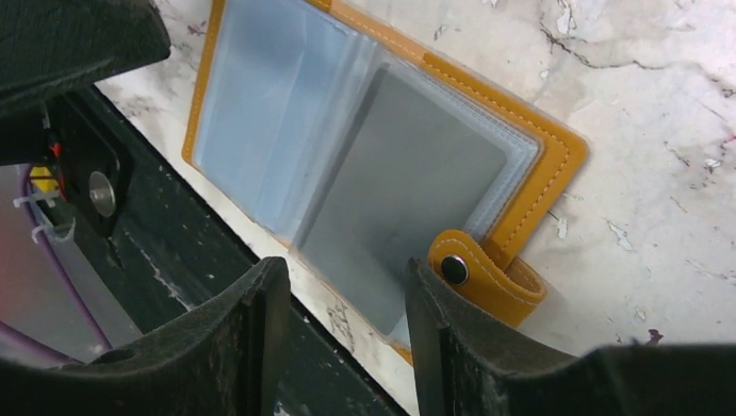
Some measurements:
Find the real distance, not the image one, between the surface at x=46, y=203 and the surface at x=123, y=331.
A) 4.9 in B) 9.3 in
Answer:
A) 4.9 in
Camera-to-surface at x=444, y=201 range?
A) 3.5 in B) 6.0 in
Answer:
B) 6.0 in
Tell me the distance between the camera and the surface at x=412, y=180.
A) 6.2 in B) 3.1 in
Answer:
A) 6.2 in
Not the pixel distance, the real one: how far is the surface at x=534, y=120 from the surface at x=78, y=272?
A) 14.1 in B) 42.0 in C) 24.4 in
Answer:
A) 14.1 in
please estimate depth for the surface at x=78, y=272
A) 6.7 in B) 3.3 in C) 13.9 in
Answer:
C) 13.9 in
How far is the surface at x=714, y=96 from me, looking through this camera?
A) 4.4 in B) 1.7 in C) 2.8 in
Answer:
A) 4.4 in
